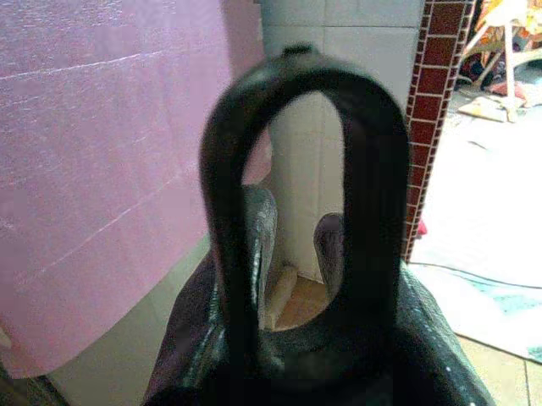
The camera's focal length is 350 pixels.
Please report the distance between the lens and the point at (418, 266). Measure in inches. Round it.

It's roughly 43in from the lens.

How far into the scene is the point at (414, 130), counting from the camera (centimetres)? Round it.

The depth is 71cm.

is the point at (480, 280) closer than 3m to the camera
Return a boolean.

True

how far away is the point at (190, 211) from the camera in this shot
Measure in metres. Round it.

Estimated at 0.55m.

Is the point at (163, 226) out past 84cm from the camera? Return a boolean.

False

